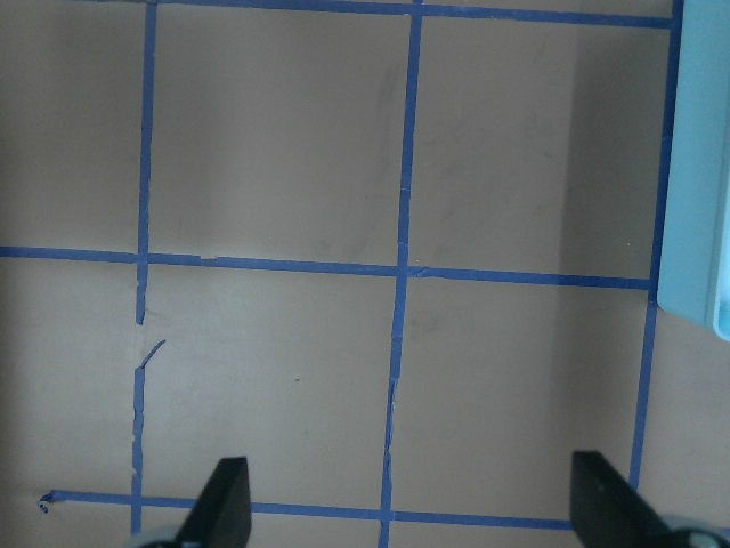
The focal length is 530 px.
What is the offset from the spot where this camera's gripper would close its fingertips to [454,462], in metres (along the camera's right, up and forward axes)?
(0.070, -0.129, 0.358)

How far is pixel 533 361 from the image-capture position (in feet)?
1.671

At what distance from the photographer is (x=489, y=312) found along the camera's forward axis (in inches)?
19.91

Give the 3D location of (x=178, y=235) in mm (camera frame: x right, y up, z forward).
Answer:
(-185, 33, 503)

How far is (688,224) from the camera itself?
0.454m

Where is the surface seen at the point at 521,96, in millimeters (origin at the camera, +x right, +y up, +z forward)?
(139, 161, 489)

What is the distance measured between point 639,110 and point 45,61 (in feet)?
1.827

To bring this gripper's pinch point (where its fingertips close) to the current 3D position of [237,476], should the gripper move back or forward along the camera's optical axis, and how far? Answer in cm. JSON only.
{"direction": "back", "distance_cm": 2.7}

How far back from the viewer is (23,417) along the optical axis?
1.702 ft

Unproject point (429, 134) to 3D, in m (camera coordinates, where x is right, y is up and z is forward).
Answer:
(0.054, 0.127, 0.493)

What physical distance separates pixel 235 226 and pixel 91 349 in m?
0.187

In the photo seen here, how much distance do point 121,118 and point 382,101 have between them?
24.6 centimetres

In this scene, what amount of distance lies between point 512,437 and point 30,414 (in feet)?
1.561

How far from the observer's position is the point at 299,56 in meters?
0.488

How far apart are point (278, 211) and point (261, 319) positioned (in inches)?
4.11

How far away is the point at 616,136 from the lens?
1.612 feet

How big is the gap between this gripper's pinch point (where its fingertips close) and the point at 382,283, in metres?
0.348

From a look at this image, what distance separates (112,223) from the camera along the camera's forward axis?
50.3 cm

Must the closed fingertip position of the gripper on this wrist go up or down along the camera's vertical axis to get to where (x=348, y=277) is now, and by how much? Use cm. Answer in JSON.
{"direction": "up", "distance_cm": 5.3}

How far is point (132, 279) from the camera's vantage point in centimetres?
50.7

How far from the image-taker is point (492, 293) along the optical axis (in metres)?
0.504

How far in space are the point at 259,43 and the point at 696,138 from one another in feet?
1.293
